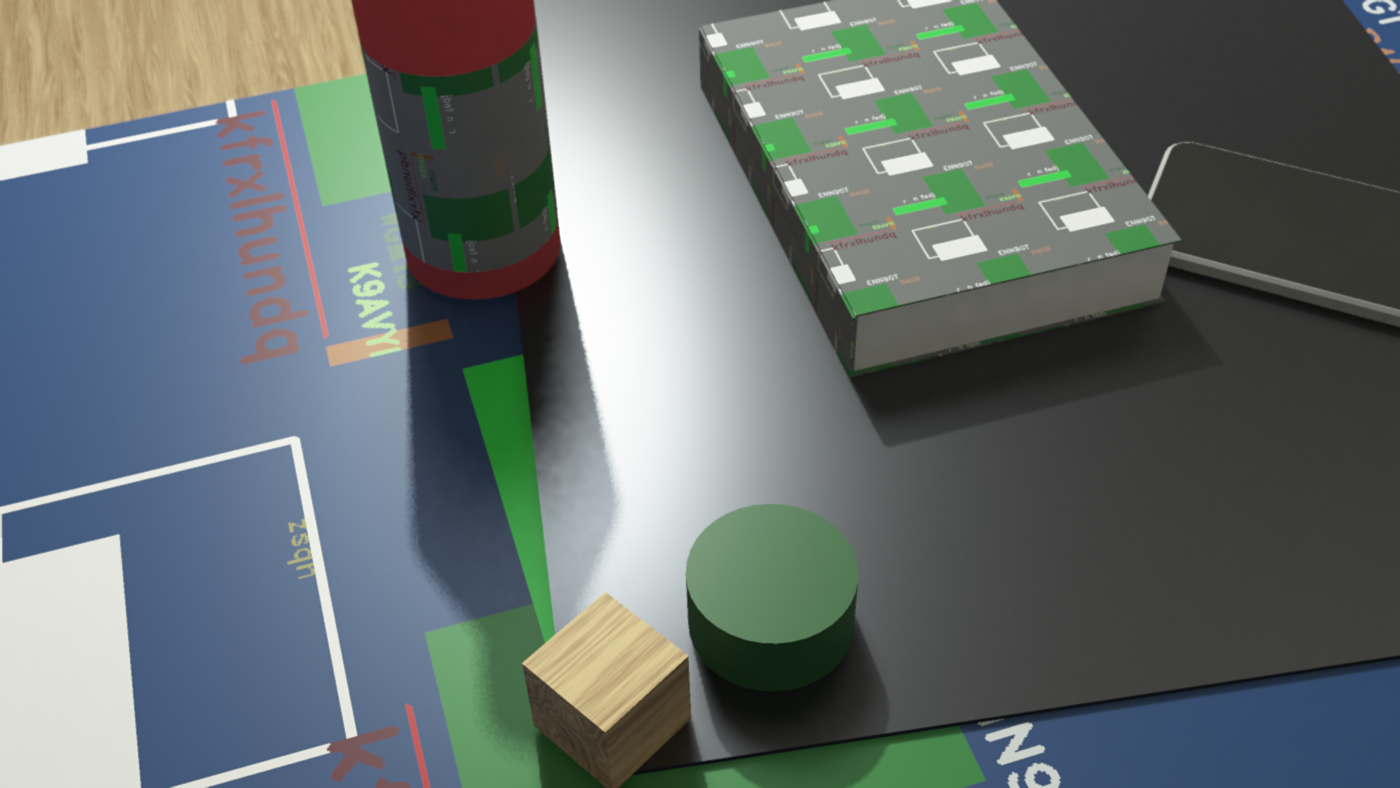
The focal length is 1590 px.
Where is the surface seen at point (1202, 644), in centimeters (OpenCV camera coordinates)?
(16.7, 8.3, 52.7)

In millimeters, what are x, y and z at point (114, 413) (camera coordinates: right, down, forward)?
(-226, 8, 612)

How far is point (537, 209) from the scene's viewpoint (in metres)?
0.632

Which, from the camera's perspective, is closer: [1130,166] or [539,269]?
[539,269]

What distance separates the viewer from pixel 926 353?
24.41 inches

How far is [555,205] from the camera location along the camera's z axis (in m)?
0.651

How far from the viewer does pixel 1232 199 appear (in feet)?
2.191

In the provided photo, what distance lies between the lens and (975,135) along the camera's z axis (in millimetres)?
660

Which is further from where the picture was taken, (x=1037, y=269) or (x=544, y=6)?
(x=544, y=6)

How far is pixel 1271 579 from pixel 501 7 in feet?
1.094

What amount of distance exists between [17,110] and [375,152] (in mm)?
1514

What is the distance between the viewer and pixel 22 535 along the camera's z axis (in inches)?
22.53

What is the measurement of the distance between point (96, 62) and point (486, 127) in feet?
5.577

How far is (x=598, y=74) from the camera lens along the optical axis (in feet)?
2.466

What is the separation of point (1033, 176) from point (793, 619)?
23.6 centimetres

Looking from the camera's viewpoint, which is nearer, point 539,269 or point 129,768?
point 129,768

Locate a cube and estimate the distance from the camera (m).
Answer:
(608,690), 0.478 m

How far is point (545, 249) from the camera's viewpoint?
0.650 m
